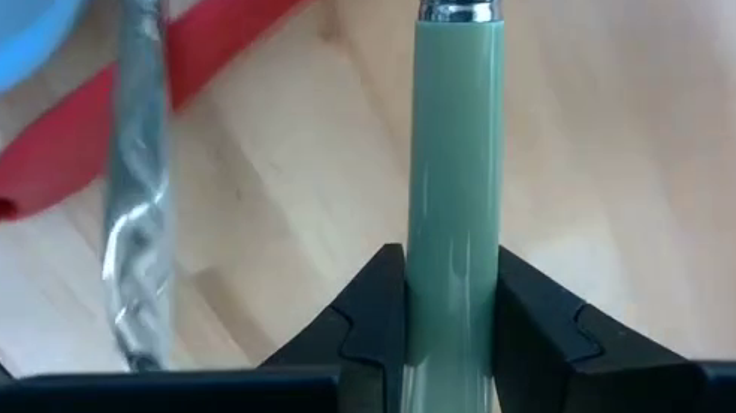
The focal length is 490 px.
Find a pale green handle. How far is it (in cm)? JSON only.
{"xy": [460, 48], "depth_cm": 8.0}
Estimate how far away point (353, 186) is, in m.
0.149
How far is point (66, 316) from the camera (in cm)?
18.1
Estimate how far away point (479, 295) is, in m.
0.085
